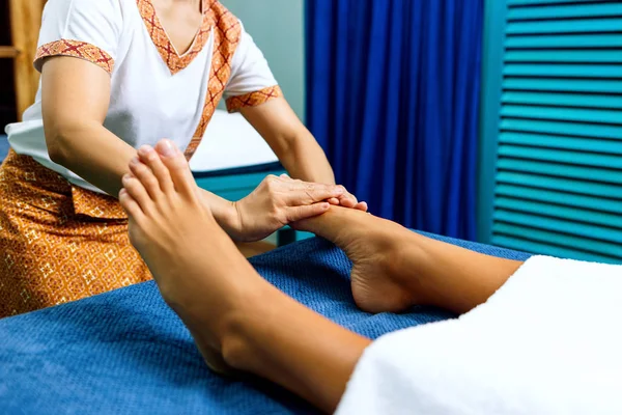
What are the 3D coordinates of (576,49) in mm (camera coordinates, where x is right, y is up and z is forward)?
(850, 506, 2172)

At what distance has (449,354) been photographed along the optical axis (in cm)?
73

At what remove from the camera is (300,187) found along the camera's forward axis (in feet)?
4.28

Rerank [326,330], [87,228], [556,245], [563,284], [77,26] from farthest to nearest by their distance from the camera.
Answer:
[556,245] → [87,228] → [77,26] → [563,284] → [326,330]

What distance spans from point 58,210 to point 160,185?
60cm

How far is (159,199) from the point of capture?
0.95 m

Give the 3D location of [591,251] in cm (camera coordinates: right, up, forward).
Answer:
(93, -15, 224)

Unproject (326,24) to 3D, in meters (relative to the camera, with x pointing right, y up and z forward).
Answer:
(0.06, 0.71, 2.62)

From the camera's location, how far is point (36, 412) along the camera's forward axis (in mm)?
766

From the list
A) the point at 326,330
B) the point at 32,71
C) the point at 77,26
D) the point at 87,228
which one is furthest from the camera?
the point at 32,71

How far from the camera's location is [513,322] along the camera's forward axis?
0.83 metres

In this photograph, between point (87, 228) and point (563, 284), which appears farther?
point (87, 228)

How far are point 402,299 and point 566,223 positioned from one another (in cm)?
137

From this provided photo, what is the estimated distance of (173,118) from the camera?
4.85 feet

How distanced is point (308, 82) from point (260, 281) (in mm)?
1940

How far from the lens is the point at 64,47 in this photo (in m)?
1.21

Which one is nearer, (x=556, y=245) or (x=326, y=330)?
(x=326, y=330)

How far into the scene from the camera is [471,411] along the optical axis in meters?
0.70

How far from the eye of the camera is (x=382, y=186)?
2.62 metres

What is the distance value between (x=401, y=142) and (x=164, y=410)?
1945 mm

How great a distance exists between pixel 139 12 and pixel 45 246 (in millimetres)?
523

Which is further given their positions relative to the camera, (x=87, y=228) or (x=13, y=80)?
(x=13, y=80)

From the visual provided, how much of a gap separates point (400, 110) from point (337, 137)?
0.92ft
